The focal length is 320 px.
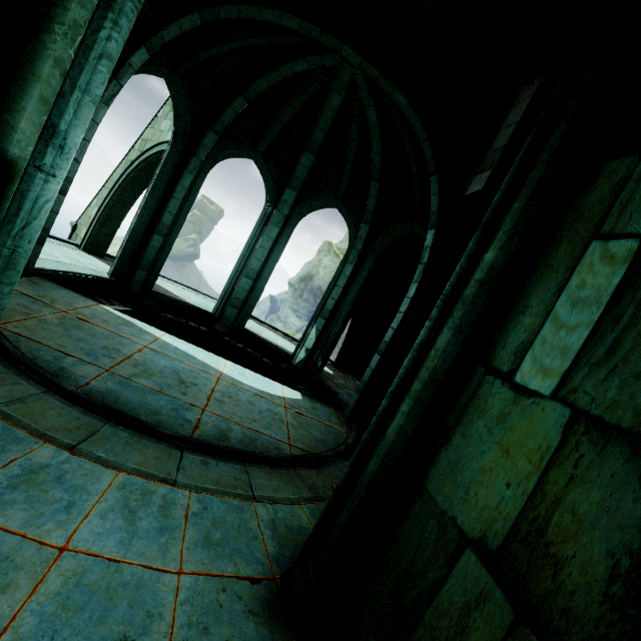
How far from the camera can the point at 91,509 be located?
277cm

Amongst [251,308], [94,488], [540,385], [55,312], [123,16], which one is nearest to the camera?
[540,385]

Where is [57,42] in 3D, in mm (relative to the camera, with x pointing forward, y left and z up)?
(1939, 1591, 1682)

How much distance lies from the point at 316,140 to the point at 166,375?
27.2 feet

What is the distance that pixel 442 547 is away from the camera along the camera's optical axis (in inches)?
85.3

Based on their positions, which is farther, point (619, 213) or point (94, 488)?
point (94, 488)

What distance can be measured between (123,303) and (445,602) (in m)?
10.8

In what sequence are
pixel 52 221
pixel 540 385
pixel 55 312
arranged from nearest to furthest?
pixel 540 385 → pixel 55 312 → pixel 52 221

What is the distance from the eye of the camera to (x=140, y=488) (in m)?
3.22

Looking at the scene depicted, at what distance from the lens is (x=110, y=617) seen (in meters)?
2.14

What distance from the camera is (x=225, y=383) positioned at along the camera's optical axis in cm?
691

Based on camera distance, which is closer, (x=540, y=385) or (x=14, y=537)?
(x=540, y=385)

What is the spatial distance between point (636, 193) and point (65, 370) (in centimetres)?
635

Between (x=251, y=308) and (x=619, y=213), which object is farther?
(x=251, y=308)

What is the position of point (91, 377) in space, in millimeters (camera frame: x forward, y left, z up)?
(4695, 3353, -829)

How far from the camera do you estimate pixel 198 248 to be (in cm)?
7431

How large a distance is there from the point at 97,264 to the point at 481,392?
12.2m

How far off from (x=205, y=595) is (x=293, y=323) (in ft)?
167

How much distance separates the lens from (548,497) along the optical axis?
5.65ft

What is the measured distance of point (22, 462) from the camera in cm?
286

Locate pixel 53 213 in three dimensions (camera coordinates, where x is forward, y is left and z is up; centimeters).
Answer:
(686, 572, 228)

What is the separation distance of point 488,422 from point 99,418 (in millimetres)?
4202

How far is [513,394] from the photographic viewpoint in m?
2.21
